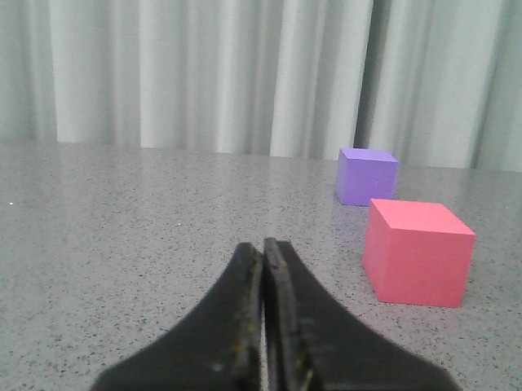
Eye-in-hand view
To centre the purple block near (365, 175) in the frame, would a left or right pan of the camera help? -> Right.
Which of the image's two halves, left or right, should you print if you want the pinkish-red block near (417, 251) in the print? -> Right.
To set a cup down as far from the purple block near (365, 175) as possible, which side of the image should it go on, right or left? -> Left.
